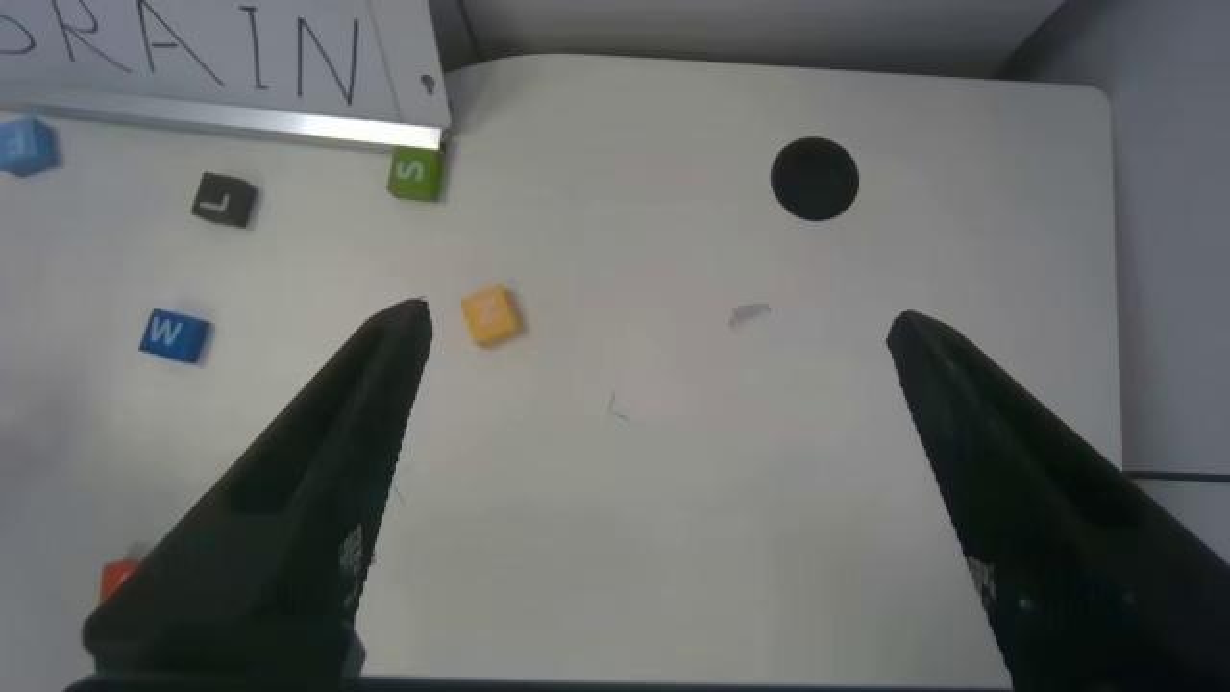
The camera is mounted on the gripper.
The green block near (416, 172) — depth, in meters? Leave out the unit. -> 0.407
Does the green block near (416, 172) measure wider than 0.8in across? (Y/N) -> Y.
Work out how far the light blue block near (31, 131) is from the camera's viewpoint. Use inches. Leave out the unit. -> 16.5
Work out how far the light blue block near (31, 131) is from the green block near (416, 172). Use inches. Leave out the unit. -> 10.5
